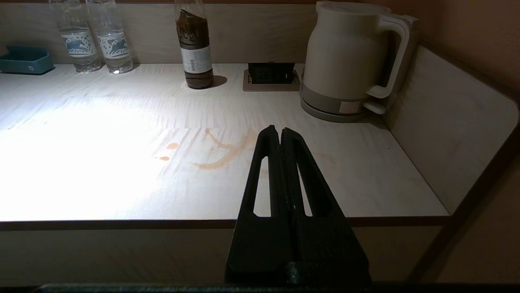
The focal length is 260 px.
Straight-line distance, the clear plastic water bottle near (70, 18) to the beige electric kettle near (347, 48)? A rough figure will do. Roughly 62 cm
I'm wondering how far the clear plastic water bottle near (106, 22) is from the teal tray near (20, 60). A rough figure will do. Roughly 27 cm
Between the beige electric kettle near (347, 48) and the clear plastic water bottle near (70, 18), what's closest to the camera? The beige electric kettle
